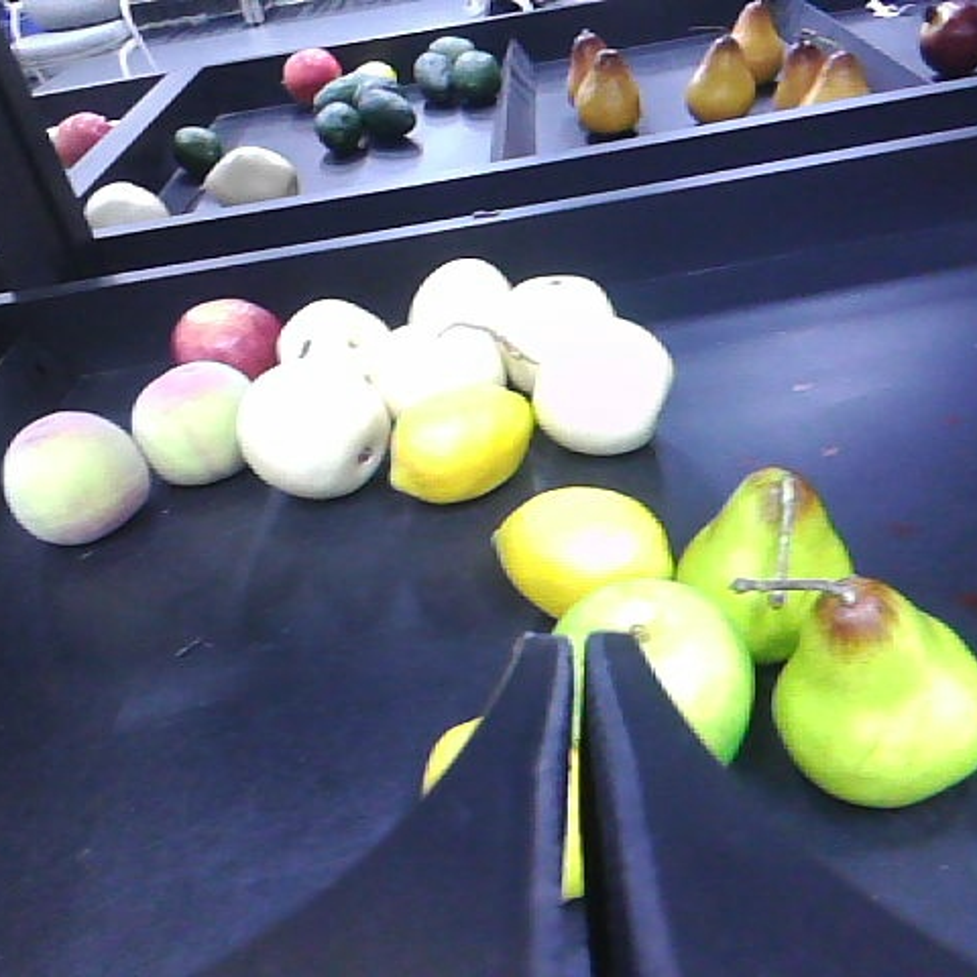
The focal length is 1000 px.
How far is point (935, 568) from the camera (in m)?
0.485
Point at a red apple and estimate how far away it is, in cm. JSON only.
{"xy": [955, 35], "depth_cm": 110.7}
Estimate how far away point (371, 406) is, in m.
0.597
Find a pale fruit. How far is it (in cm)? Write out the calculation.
Position in the image: (74, 477)
Edges: (44, 419), (102, 535)
Size in the image = √((102 − 44)² + (535 − 419)²) = 130 px
Real size ≈ 7.7 cm
Depth = focal length × real size ÷ size in the image = 1000 × 7.7 ÷ 130 = 59.2 cm
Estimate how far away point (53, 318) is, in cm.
79.4
